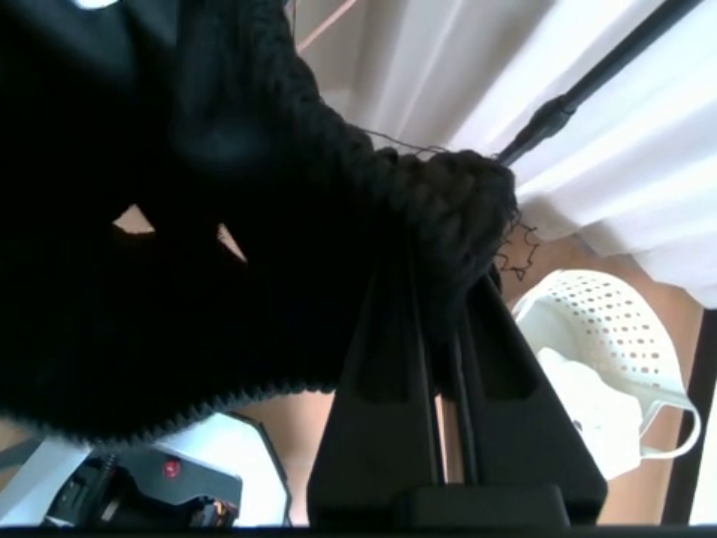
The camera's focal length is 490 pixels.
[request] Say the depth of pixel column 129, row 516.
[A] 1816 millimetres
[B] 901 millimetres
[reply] B
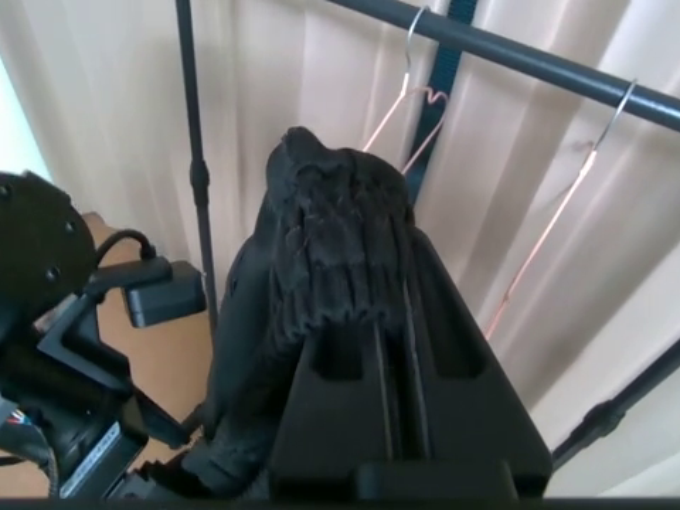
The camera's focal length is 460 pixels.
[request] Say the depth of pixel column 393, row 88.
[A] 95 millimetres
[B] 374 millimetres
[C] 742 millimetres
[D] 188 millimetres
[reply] C
